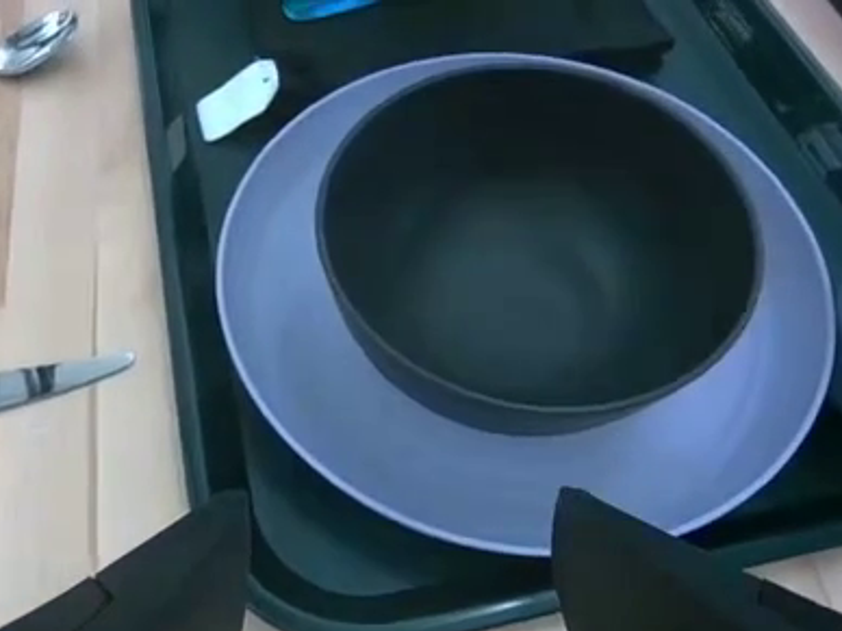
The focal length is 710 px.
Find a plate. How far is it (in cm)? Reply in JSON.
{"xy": [673, 462], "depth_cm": 27.3}
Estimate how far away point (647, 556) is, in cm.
8.2
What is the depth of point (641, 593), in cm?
8.0
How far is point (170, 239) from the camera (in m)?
0.336
